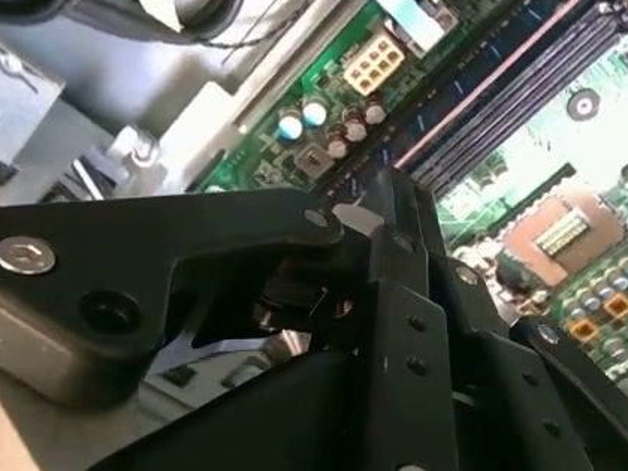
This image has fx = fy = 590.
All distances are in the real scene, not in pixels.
Input: Calculate the distance from point (162, 85) to point (601, 220).
Output: 0.177 m.
Input: Tell me how far into the scene point (537, 205) sits, measured from the camera.
Output: 0.223 m.
Input: What's the range from the camera to point (601, 220)?
Output: 0.225 m.
Input: I need to know which of point (434, 65) and point (304, 392) is farther from the camera.
Output: Point (434, 65).
Input: Checking: how far is point (198, 82) from my camera right now?
Output: 0.221 m.
